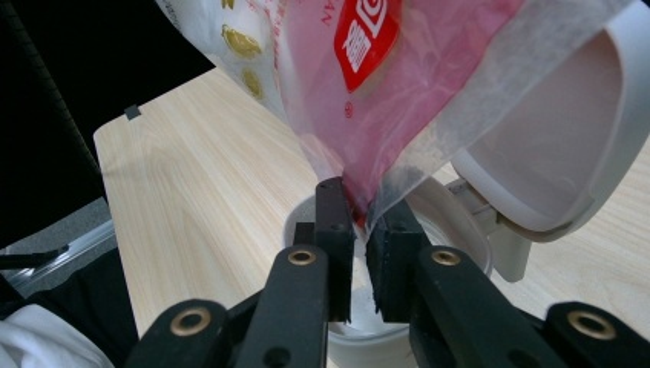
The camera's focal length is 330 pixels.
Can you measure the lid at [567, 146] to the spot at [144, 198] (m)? Roughly 0.377 m
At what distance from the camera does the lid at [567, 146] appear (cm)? Roughly 9.3 cm
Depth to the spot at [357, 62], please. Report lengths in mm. Roughly 86 mm
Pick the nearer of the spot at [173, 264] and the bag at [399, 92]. The bag at [399, 92]
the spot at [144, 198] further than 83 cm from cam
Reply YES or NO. NO
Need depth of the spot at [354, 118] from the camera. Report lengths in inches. Roughly 3.7 in
